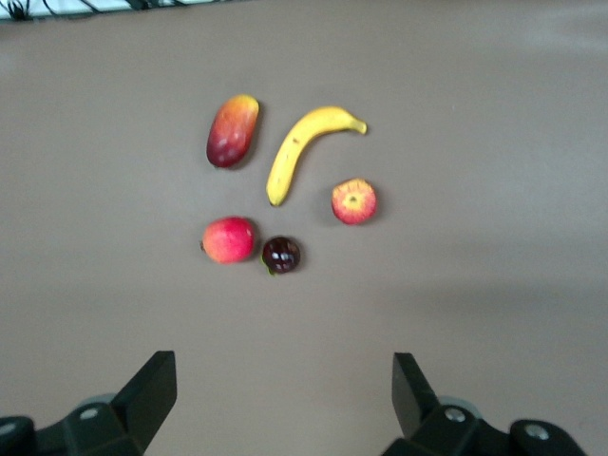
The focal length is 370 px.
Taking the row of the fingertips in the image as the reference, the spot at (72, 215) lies above it.
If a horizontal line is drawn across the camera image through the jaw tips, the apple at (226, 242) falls above it.
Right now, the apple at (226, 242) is 41.4 cm from the gripper tips.
